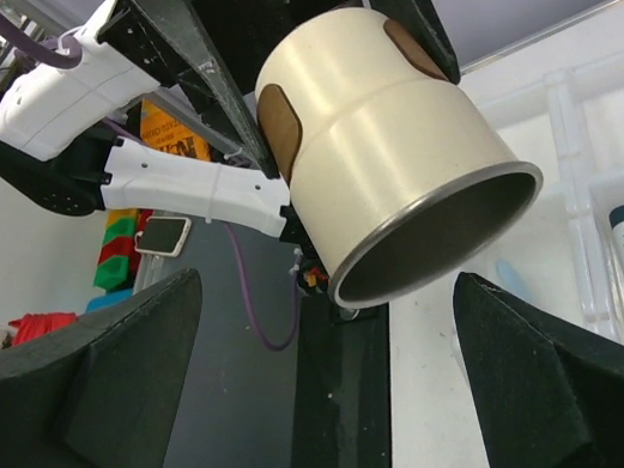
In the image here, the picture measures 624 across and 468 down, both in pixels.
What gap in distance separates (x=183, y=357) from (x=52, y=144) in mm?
380

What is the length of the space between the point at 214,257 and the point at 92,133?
1.291 ft

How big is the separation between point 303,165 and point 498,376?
0.258 ft

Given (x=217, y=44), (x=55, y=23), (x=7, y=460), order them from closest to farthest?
1. (x=7, y=460)
2. (x=217, y=44)
3. (x=55, y=23)

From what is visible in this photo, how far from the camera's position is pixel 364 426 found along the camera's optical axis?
20.65 inches

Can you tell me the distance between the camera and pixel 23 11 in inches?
25.36

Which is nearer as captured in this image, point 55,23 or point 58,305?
point 55,23

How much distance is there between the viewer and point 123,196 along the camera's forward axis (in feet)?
1.66

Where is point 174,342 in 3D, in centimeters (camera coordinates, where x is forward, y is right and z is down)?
(12.6, -3.6, 2.9)

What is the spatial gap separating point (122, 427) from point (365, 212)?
0.07 meters

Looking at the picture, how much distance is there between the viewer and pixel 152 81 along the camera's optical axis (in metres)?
0.37

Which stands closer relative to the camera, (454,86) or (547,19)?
(454,86)

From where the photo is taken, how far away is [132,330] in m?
0.10

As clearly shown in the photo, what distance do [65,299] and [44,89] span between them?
2.42 meters

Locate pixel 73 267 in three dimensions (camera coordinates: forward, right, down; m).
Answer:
(2.598, -1.284, 0.180)

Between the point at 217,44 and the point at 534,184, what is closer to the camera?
the point at 534,184

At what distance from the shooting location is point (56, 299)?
8.121 feet

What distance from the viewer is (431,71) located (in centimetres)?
14.3

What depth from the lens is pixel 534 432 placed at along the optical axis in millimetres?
90

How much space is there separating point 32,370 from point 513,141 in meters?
0.57

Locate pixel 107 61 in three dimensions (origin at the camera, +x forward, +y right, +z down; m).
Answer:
(0.346, -0.149, -0.126)

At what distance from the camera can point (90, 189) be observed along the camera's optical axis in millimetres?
491

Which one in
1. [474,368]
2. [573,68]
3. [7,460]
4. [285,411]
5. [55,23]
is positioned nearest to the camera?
[7,460]
